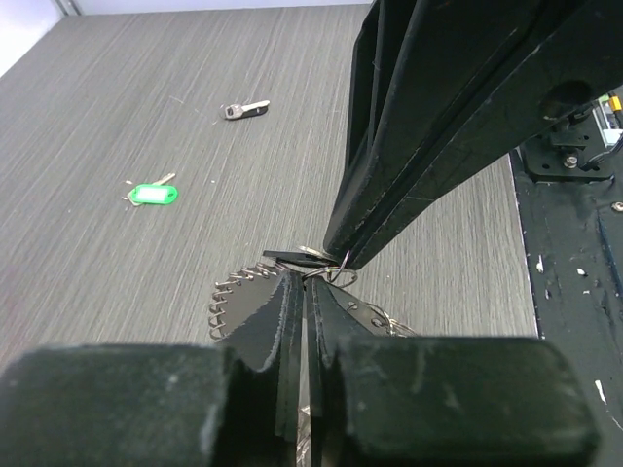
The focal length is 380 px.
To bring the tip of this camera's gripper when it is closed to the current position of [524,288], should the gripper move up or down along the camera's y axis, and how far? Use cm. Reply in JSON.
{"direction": "down", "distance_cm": 2.1}

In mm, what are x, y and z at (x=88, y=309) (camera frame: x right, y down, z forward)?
(-188, 62, 317)

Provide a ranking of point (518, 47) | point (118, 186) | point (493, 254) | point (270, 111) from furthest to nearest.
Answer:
point (270, 111)
point (118, 186)
point (493, 254)
point (518, 47)

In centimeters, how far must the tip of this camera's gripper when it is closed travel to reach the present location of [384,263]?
17.3

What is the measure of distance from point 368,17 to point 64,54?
643mm

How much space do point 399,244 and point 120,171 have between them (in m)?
0.306

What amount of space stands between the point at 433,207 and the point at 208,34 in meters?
0.442

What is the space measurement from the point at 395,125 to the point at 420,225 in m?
0.250

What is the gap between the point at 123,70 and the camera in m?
0.533

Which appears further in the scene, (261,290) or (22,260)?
(22,260)

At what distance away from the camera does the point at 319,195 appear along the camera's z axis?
36.0 cm

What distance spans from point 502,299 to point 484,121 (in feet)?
0.774

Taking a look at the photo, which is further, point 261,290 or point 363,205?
point 261,290

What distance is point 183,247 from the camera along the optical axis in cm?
34.3

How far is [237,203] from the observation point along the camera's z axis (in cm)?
36.6

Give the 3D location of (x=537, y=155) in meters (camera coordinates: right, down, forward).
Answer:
(0.207, -0.074, 0.347)

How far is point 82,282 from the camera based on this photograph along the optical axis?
33.3 centimetres

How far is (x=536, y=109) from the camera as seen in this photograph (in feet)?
0.258

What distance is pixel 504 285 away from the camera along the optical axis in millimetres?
288

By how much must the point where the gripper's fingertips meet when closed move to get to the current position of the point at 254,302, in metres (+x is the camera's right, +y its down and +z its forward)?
(-0.020, 0.009, 0.007)

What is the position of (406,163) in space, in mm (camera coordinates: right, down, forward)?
(24, -18, 97)

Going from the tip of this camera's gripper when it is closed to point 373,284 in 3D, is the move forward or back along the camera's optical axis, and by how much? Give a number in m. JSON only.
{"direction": "forward", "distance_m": 0.152}

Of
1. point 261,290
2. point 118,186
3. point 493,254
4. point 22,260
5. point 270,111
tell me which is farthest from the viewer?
point 270,111

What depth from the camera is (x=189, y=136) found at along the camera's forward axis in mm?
432

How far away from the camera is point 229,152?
1.342 ft

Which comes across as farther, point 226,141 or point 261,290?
point 226,141

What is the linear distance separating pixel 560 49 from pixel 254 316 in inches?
3.40
